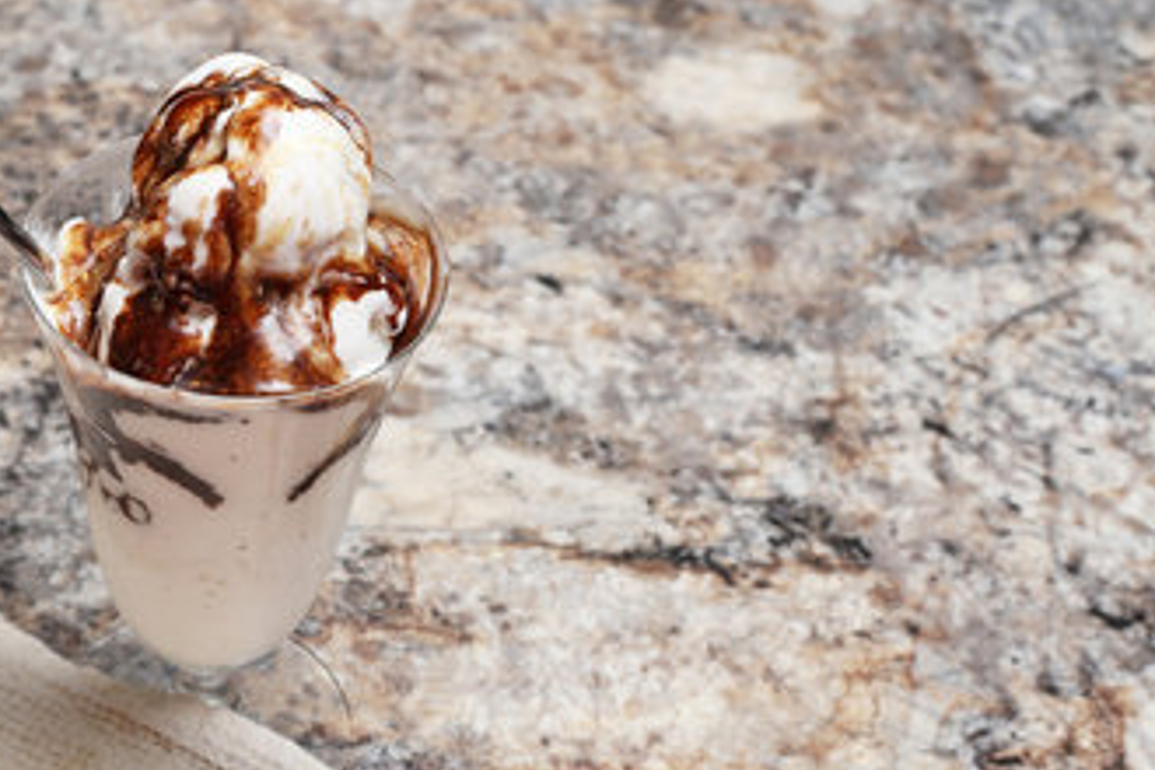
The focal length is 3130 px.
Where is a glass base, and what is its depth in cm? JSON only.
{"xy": [239, 687], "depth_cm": 75.4}
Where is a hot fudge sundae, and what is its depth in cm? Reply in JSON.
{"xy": [232, 348], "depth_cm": 66.1}
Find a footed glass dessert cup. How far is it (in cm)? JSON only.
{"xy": [211, 467], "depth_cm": 66.6}
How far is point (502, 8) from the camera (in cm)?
95.0
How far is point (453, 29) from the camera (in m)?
0.939
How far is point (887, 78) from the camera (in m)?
0.933
